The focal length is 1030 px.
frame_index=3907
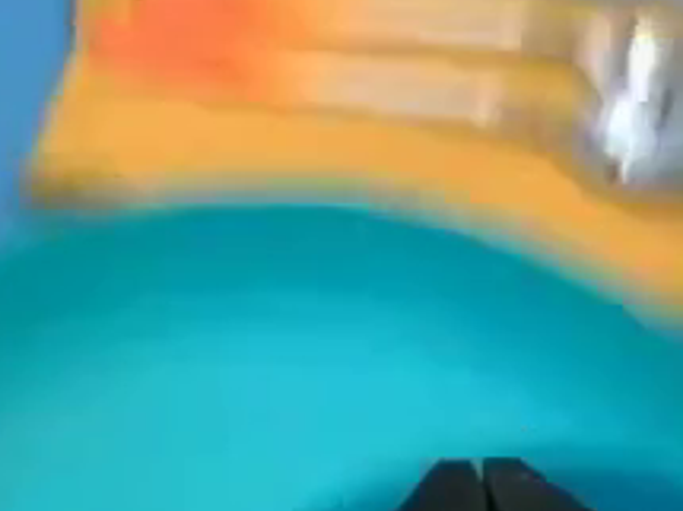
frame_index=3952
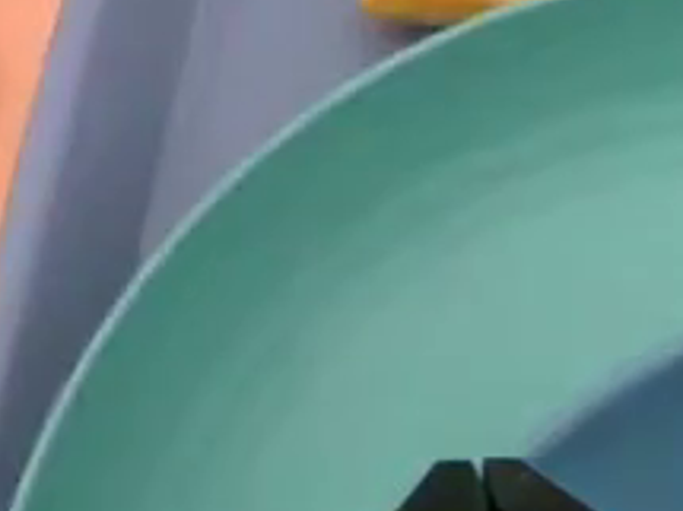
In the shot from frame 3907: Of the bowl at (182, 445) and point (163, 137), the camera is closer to the bowl at (182, 445).
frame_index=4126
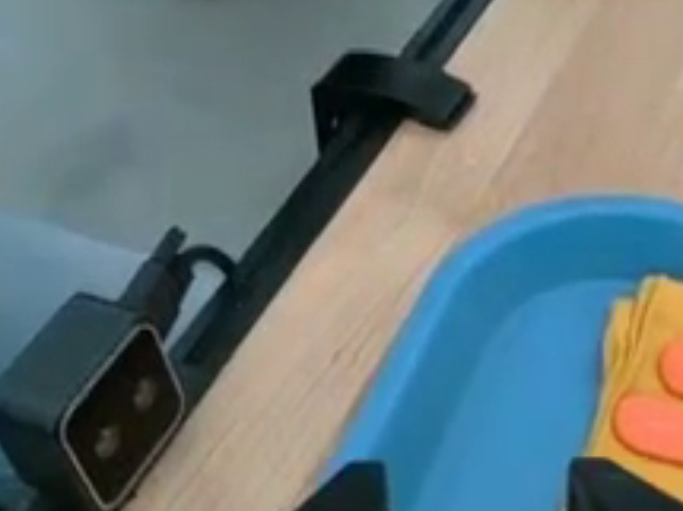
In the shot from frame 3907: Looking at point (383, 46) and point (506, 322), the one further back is point (383, 46).
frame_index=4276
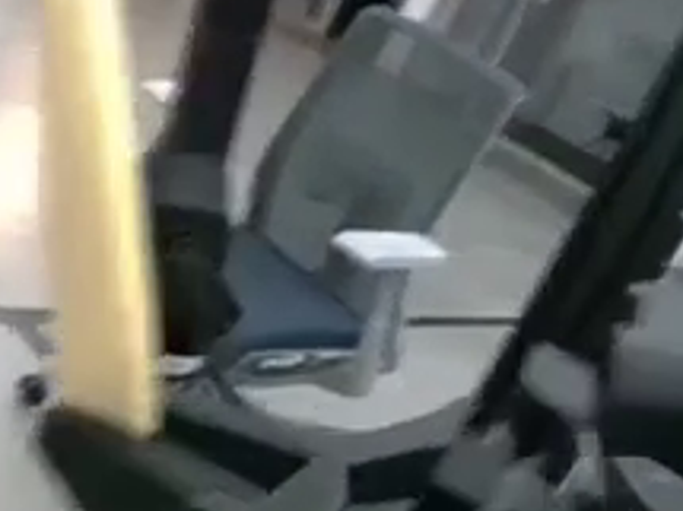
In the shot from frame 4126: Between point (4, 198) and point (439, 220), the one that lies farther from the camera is point (4, 198).
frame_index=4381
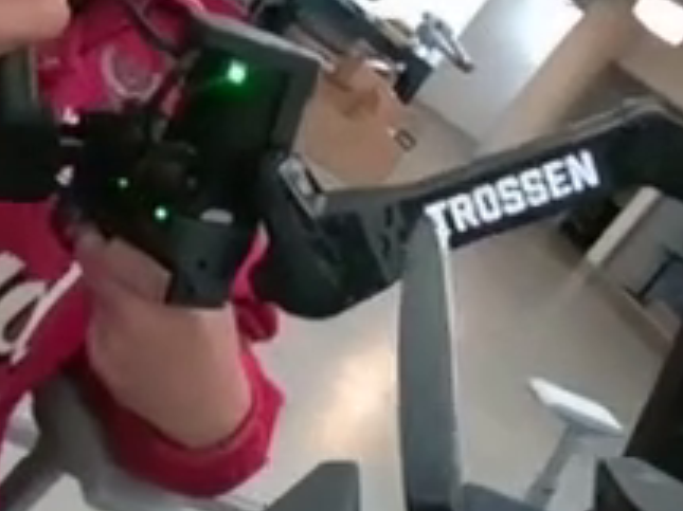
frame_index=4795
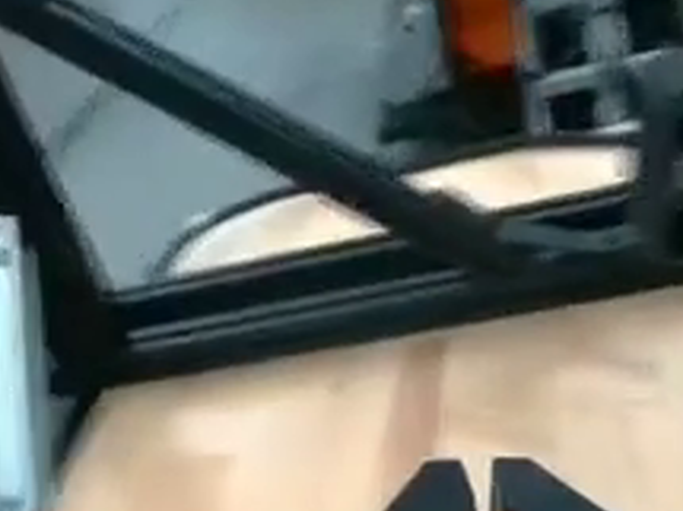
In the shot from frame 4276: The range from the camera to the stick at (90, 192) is 178mm.
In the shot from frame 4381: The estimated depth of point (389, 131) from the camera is 5974mm.
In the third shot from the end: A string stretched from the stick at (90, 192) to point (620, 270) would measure 327mm.
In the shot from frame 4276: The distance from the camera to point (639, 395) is 150mm.
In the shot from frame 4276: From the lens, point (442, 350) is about 3473mm away.
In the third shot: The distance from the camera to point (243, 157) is 1686mm.
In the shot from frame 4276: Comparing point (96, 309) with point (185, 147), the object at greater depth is point (185, 147).
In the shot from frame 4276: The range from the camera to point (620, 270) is 458mm.
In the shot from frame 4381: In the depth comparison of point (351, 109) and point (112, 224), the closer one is point (112, 224).
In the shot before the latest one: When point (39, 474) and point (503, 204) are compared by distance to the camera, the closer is point (503, 204).
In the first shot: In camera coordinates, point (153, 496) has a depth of 219mm.
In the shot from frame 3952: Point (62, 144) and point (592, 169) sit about 104mm from each other.
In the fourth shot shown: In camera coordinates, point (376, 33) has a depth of 2258mm.
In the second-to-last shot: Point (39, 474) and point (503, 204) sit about 497mm from each other.
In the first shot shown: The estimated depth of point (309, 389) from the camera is 239mm.
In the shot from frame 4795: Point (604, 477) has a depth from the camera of 370mm.
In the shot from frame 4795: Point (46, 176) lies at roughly 490mm from the camera.
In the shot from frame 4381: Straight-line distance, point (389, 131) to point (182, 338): 5427mm.
